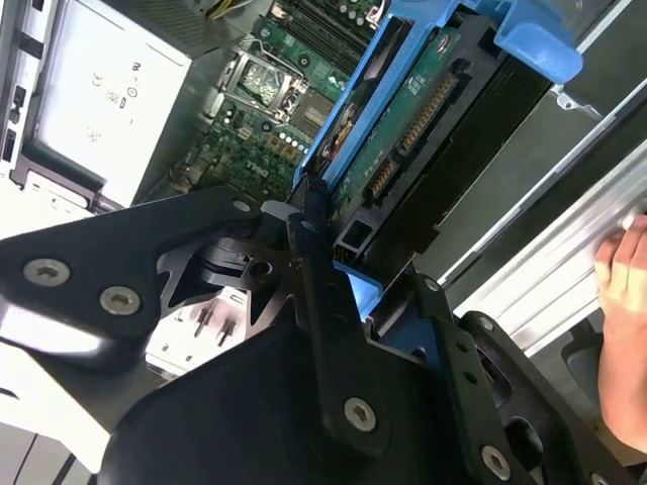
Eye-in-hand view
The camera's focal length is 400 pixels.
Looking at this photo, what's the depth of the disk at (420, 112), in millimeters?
107 mm

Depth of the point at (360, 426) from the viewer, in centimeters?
6.2 cm

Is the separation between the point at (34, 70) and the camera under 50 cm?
yes

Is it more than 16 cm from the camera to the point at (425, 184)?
no

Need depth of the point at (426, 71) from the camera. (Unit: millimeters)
111 mm

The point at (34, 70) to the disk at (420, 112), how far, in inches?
10.3 in

